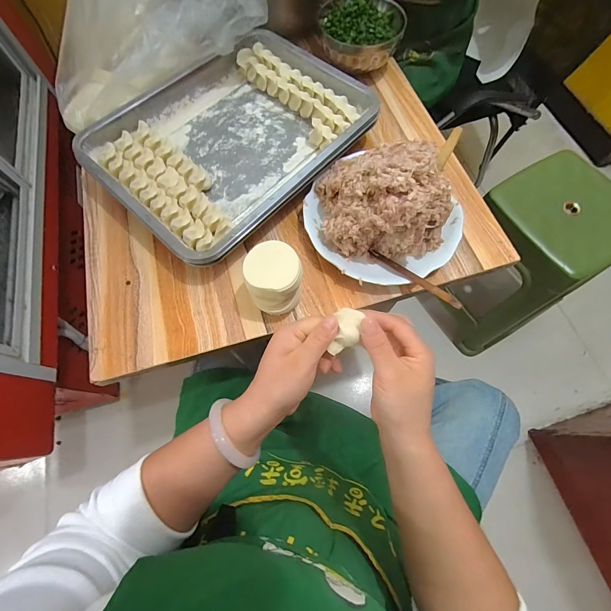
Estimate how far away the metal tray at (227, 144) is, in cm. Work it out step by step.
Edges: (130, 212), (314, 56)
Actual size ≈ 37.4 cm
Size in the image = √((314 - 130)² + (212 - 56)²) = 241 px
Focal length ≈ 300 px
Depth = focal length × actual size / size in the image = 300 × 37.4 / 241 = 46.6 cm
